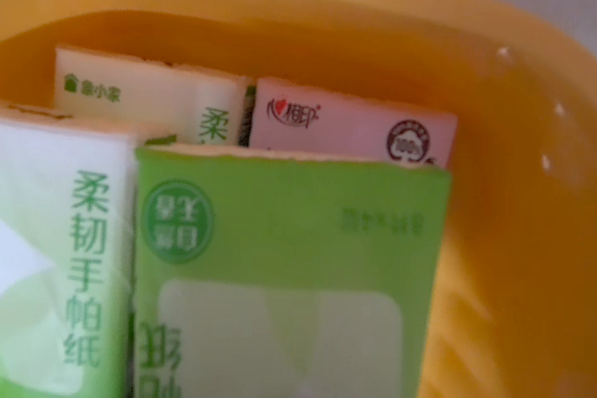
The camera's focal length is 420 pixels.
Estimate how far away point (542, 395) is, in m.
0.096
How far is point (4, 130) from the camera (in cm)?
8.2
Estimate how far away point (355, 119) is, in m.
0.102
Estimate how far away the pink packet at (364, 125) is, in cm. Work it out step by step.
Physical size ≈ 4.9 cm
Opposite edges: (253, 111), (454, 137)
Apparent size = √((454 - 253)² + (137 - 111)²) = 203 px
Distance = focal length × physical size / apparent size = 420 × 4.9 / 203 = 10.1 cm
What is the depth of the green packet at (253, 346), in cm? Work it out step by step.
Physical size ≈ 4.4 cm
Opposite edges: (135, 345), (423, 349)
Apparent size = √((423 - 135)² + (349 - 345)²) = 288 px
Distance = focal length × physical size / apparent size = 420 × 4.4 / 288 = 6.4 cm
